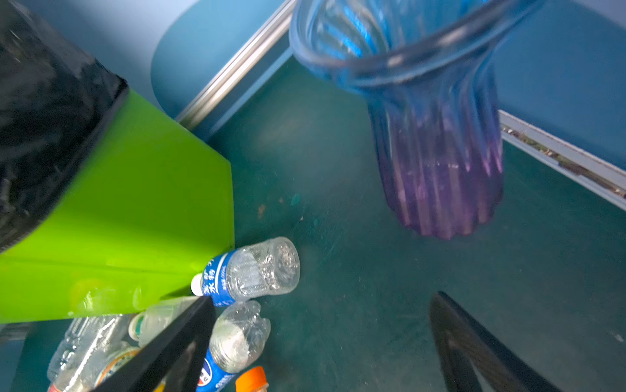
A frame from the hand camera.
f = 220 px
The gripper needs to line up with the blue-purple ribbed vase near 437,153; what side-to-side move does that take? -> Right by 71mm
How much more forward travel do the fingers need to be level with the bin near 135,203? -> About 156mm
How much more must the gripper move forward for its fingers to be level with the blue-purple ribbed vase near 437,153? -> About 56mm
Please say if the bin near 135,203 is on the left or right of the tool. -> Left
Determine the vertical component, in the gripper camera image, of the blue-purple ribbed vase near 437,153's offset from the gripper's pointing line. -> Up by 44mm
